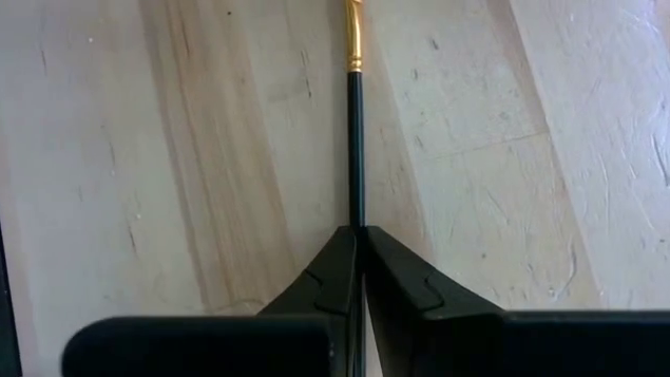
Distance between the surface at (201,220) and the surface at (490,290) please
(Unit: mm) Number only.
80
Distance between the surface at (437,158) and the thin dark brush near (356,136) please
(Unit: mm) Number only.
23
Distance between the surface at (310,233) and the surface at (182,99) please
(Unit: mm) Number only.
52
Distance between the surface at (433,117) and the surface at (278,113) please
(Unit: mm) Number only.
42
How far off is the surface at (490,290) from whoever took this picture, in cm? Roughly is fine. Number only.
9
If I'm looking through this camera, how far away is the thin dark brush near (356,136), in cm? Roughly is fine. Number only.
9
